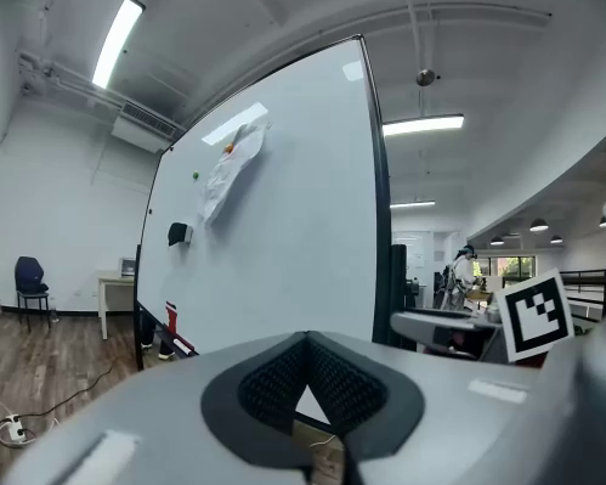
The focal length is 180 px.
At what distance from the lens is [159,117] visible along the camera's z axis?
6.026 feet

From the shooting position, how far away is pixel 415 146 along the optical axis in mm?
3099

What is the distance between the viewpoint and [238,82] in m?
1.758

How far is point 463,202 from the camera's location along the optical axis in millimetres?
4477

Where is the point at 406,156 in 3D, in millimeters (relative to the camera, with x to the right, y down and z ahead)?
(2247, -1900, 3476)

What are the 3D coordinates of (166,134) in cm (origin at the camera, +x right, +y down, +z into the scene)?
(-203.5, -161.6, 215.4)

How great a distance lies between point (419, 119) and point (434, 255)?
4.548 metres

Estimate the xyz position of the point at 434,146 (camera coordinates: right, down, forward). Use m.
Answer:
(2.622, -1.945, 2.962)

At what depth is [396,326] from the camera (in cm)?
17.5

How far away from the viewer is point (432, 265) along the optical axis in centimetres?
469.6

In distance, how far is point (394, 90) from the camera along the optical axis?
197.2 centimetres

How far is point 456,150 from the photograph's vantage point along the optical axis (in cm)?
287.7

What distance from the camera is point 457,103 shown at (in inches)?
71.36
